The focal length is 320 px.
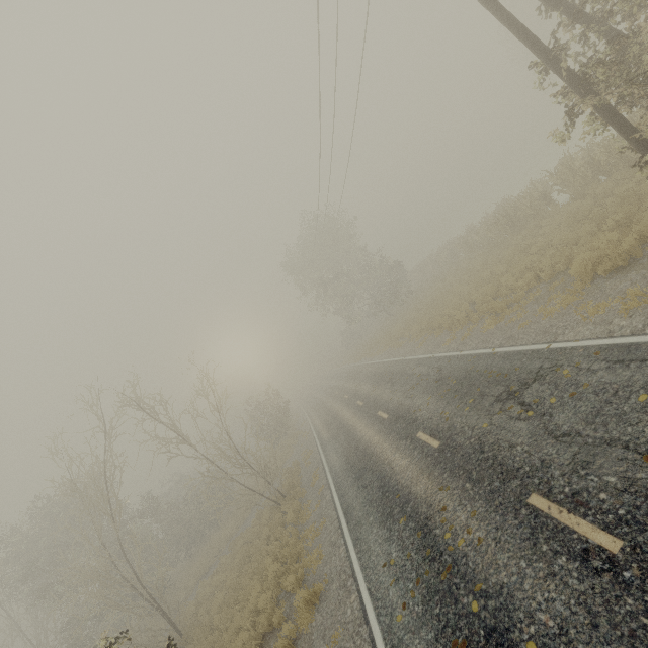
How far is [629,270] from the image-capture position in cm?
805

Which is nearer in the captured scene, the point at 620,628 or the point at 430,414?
the point at 620,628

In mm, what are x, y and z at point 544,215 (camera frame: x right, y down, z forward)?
(11491, -5679, 16906)

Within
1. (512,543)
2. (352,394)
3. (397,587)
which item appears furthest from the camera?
(352,394)

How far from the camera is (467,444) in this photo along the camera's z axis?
774cm

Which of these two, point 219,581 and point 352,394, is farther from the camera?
point 352,394

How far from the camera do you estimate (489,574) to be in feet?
16.2

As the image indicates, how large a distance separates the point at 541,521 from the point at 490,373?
199 inches

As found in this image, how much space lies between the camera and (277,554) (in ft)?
42.6

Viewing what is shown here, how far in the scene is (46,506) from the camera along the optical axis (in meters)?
23.4

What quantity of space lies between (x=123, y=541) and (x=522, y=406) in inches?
1117

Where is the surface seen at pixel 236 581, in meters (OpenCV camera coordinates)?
(-3.94, 11.61, 14.59)

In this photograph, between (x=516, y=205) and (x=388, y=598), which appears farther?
(x=516, y=205)

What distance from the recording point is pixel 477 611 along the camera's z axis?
469cm

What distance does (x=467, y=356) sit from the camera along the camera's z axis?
11789 millimetres

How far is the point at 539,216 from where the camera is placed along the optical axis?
1689 centimetres

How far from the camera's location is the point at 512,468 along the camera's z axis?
607 centimetres

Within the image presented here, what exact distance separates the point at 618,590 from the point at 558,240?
1306 centimetres

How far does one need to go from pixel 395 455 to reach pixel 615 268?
8.10 m

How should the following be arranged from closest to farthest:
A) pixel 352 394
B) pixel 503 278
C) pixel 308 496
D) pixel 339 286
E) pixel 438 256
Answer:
1. pixel 503 278
2. pixel 308 496
3. pixel 352 394
4. pixel 438 256
5. pixel 339 286
